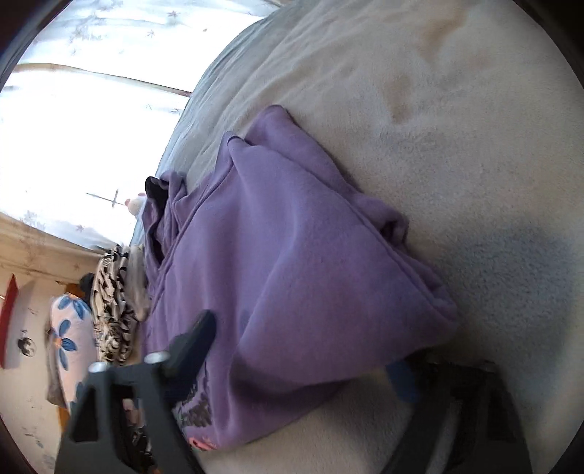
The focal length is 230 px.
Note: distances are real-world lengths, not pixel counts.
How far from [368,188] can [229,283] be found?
0.107 meters

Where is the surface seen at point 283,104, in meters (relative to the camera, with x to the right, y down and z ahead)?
(-0.010, -0.157, 0.201)

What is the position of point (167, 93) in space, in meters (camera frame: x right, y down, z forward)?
(-0.614, -0.773, 0.753)

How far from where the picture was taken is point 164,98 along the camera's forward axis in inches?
30.10

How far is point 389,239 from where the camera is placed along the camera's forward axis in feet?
0.304

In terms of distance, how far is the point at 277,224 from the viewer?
0.361 ft

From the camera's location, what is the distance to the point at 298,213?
90 millimetres

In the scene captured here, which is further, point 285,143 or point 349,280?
point 285,143

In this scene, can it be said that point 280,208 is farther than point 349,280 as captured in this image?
Yes

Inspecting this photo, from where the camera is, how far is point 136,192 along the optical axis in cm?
108.4

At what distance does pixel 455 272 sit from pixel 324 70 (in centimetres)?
21.3

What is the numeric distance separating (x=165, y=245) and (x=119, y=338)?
275 mm

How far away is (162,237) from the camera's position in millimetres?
353

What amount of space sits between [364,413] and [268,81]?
368 mm

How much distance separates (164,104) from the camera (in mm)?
796

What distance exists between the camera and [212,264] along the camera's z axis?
0.157 metres

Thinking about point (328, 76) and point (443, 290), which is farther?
point (328, 76)
